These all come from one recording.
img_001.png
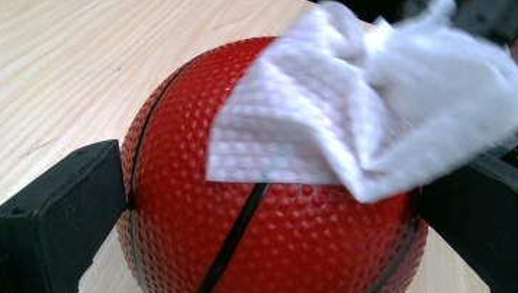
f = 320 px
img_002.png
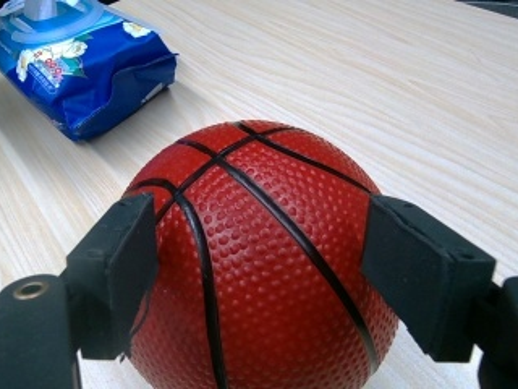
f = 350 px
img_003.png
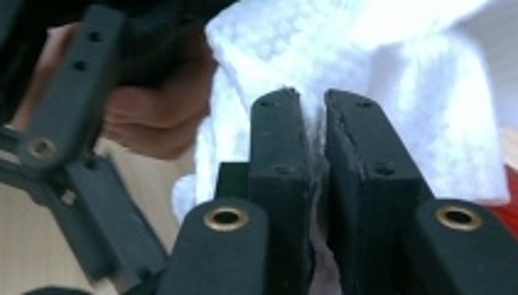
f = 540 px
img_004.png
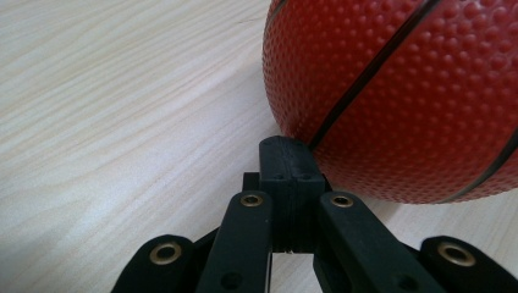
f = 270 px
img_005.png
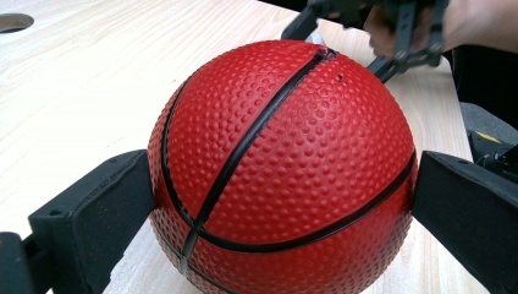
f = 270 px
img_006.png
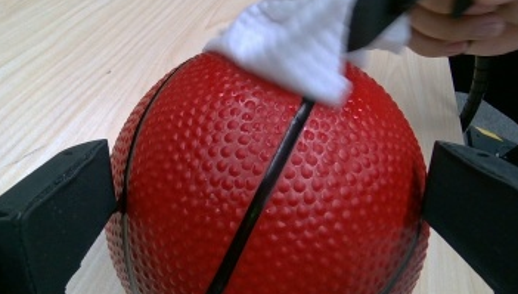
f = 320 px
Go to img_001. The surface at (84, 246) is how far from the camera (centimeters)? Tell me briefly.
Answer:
About 6.9 cm.
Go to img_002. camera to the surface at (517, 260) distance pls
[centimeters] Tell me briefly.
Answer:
Its depth is about 22.7 cm.
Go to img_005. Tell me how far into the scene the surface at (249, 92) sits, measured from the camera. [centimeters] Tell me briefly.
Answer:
Around 7.4 cm.
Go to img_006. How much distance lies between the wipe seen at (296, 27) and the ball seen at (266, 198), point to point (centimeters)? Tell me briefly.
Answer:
The distance is about 5.0 cm.
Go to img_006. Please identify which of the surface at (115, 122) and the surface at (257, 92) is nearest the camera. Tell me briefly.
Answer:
The surface at (257, 92), by the look of it.
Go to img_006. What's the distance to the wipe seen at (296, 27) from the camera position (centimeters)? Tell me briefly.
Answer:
About 9.1 cm.
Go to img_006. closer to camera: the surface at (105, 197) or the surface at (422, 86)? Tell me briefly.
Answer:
The nearer one is the surface at (105, 197).
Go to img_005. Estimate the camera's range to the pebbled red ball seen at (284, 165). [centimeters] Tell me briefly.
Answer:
Estimated at 6.9 cm.
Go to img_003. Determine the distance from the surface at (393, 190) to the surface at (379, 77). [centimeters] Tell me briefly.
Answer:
I get 5.5 cm.
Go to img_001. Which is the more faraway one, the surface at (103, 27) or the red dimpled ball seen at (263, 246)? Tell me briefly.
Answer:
Farther: the surface at (103, 27)
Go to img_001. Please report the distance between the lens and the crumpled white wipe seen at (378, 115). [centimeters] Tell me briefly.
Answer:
The camera is 8.3 cm from the crumpled white wipe seen at (378, 115).
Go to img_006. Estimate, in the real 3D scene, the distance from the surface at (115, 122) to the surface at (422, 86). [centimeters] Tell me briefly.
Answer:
About 29.7 cm.
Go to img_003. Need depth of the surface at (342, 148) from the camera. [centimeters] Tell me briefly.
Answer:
Around 8.5 cm.
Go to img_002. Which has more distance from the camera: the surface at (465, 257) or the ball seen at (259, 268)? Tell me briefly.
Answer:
It's the ball seen at (259, 268).
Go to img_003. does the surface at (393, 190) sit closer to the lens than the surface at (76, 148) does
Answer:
yes
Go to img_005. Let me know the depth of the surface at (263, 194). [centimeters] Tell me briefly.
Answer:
Somewhere near 6.9 cm.
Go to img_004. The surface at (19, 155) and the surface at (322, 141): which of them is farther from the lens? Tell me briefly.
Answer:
My answer is the surface at (19, 155).
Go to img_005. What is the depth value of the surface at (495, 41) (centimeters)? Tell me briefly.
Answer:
Close to 29.6 cm.
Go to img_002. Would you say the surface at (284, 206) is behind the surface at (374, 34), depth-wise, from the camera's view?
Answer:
no
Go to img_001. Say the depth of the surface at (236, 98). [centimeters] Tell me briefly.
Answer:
Roughly 7.8 cm from the viewpoint.
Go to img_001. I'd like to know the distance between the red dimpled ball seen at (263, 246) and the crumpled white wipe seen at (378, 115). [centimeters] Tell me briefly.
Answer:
It comes to 4.5 cm.
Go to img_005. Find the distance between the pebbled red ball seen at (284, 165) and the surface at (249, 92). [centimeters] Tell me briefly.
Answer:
Approximately 2.3 cm.
